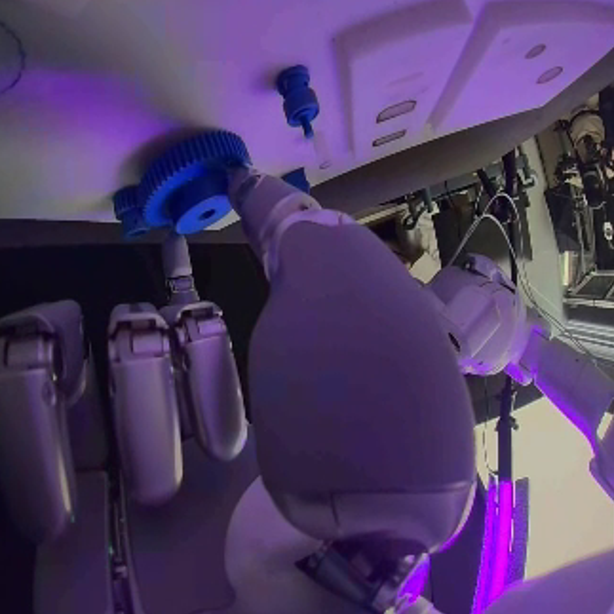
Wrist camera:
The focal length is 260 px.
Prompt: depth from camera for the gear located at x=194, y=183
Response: 4.1 inches

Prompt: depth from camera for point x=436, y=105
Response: 5.2 inches

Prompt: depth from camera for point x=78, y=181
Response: 3.2 inches

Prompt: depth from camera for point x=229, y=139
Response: 4.1 inches

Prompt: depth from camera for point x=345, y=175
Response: 10.1 inches

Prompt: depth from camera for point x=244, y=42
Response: 2.4 inches

